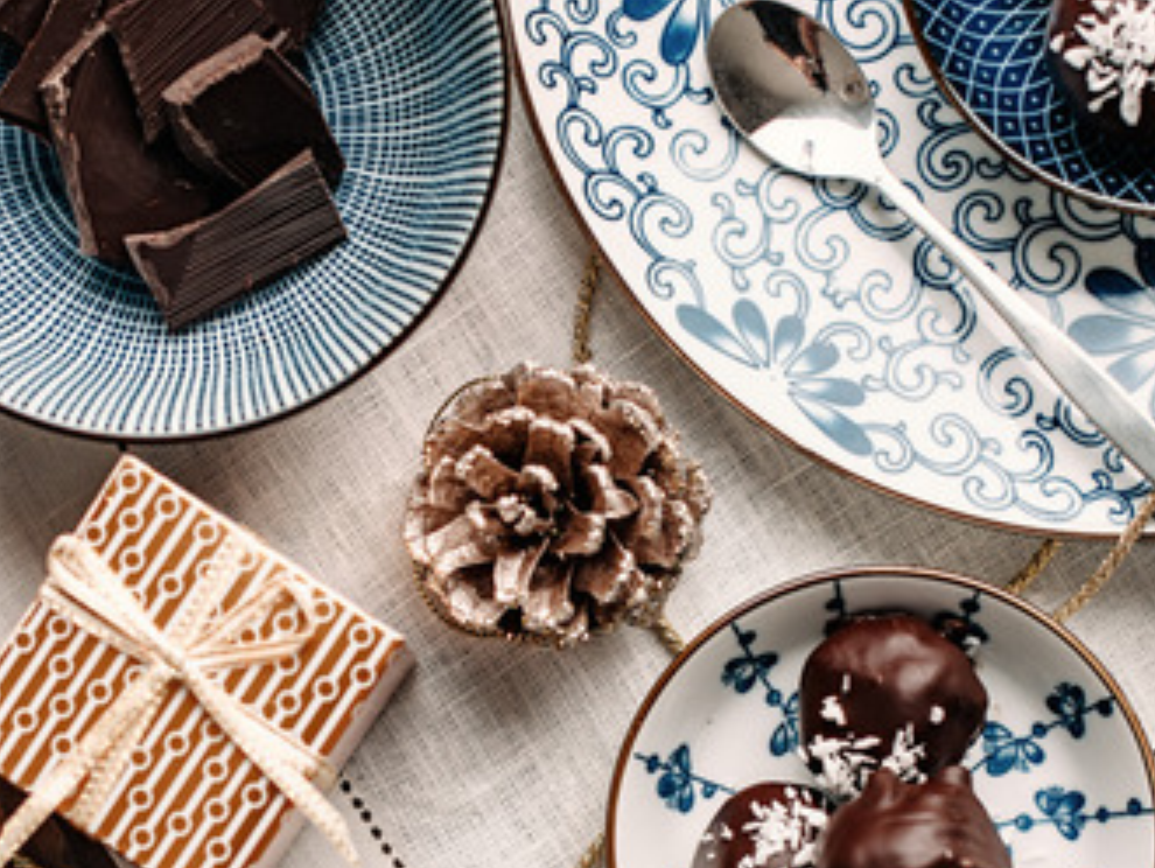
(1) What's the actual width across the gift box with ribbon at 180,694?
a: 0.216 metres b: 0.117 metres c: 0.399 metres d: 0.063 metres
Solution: d
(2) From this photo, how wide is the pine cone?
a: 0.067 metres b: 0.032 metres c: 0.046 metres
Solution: c
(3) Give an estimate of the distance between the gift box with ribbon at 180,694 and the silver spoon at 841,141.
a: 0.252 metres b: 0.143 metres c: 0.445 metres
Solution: b
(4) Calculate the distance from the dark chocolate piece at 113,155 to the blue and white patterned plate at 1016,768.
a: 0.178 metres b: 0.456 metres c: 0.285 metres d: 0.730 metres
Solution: a
